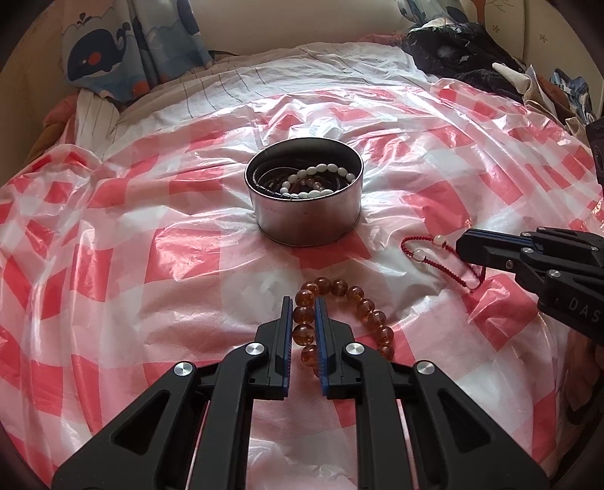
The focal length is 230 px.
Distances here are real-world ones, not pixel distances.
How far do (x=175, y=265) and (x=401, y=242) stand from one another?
17.1 centimetres

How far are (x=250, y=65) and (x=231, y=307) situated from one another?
82.3 centimetres

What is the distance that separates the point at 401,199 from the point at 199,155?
24.2 cm

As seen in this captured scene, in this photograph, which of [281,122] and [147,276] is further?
[281,122]

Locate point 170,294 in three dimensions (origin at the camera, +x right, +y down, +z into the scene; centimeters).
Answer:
(-8.5, 3.1, 13.4)

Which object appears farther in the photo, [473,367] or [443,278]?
[443,278]

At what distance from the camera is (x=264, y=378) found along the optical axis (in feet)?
0.232

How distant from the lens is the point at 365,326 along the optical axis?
0.138 m

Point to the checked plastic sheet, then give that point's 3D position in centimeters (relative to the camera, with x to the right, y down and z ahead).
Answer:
[113,234], at (-18.3, -1.2, 17.5)

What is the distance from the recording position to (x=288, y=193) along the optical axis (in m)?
0.202

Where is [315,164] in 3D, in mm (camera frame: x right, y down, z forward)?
(15, -80, 219)

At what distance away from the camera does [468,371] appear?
0.346 ft

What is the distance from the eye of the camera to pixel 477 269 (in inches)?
6.00

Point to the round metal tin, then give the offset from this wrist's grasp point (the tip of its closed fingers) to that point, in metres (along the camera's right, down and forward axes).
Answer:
[306,215], offset (0.004, -0.057, 0.032)

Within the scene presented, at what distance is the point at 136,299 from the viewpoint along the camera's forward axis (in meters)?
0.132

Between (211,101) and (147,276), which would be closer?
(147,276)

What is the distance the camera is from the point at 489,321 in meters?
0.123

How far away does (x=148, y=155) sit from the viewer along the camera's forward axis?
301 millimetres

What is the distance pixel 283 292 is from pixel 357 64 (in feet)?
2.520
